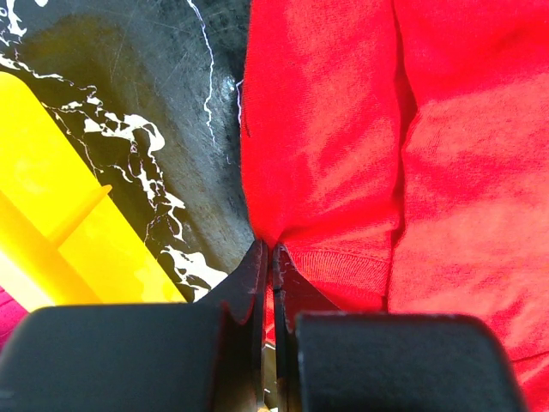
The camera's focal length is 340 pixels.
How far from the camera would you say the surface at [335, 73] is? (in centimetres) 11.4 centimetres.
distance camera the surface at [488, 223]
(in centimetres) 13.9 centimetres.
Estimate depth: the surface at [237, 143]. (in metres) 0.131 metres.
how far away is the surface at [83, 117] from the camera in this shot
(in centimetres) 12.7 centimetres.
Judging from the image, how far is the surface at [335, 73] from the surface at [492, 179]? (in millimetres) 74 millimetres.
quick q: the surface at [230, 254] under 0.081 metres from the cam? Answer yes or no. No.
